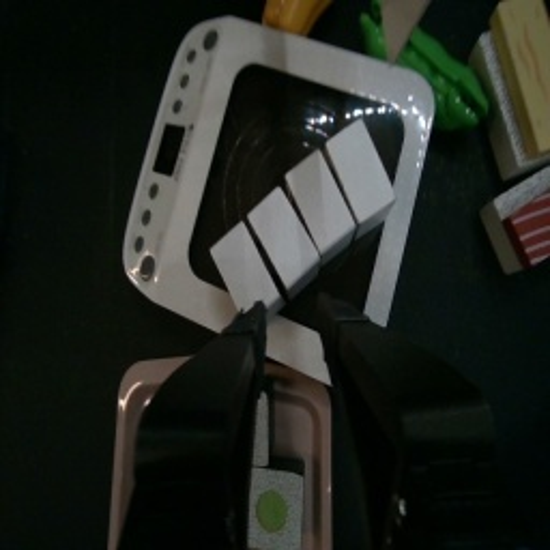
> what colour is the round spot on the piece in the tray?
Light green
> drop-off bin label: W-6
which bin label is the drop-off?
The drop-off bin label is W-6.
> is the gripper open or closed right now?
The gripper is open.
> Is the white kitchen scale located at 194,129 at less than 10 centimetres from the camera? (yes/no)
No.
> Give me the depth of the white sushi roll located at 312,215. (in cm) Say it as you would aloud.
Seventeen centimetres.
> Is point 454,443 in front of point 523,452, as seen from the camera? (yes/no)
Yes.
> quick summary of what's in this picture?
Two dark gripper fingers reach over a pinkish tray and a flat panel with buttons that has a row of blocks on it, with toy food pieces nearby on a dark surface.
